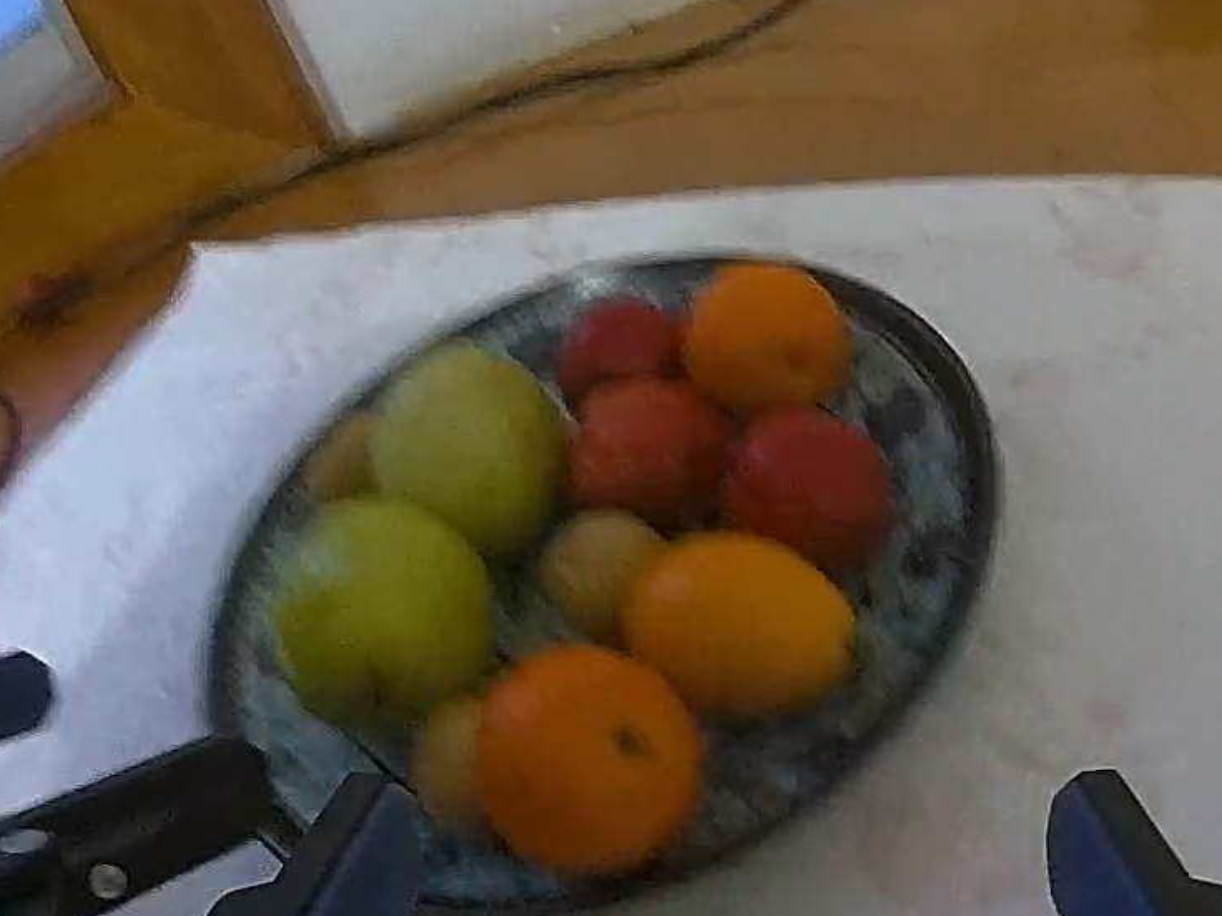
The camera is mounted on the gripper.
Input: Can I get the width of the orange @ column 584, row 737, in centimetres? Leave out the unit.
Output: 3.4
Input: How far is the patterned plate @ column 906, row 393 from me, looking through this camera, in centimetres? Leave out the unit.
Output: 21.3
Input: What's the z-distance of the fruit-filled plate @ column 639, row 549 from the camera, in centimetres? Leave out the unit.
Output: 18.5
